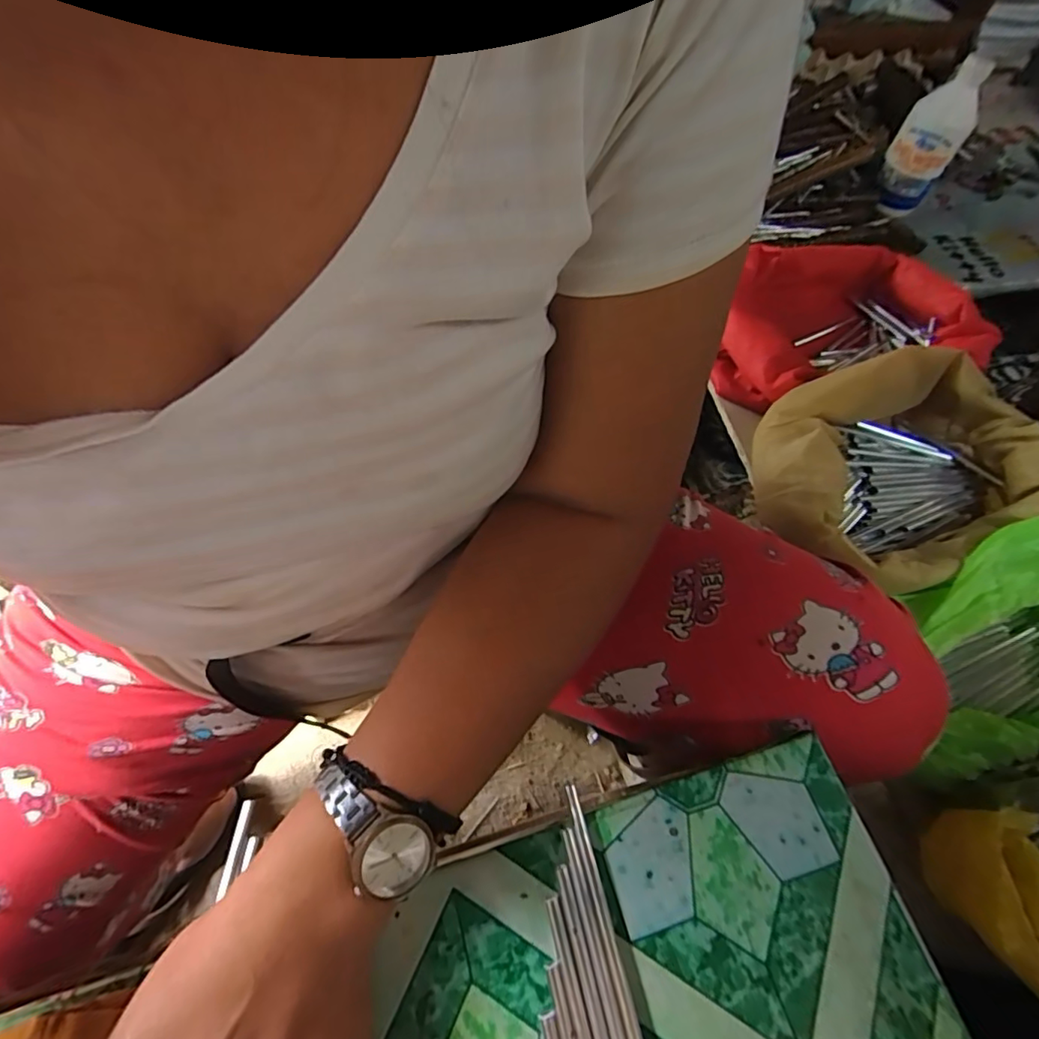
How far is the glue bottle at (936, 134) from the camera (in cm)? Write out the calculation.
Endpoints: (987, 58), (879, 208)
Physical span ~ 23.7 cm
Apparent span = sqrt((987 - 879)**2 + (208 - 58)**2) = 185 px
Focal length ~ 550 px
Depth = focal length * physical span / apparent span = 550 * 23.7 / 185 = 70.5 cm
